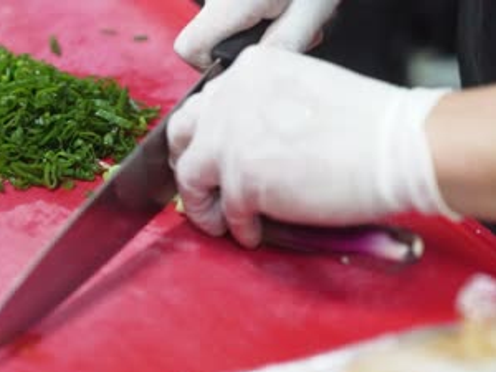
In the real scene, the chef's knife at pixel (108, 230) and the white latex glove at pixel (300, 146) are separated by 12cm, point to point.
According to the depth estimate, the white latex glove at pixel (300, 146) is 74cm from the camera.
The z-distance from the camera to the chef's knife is 78cm.
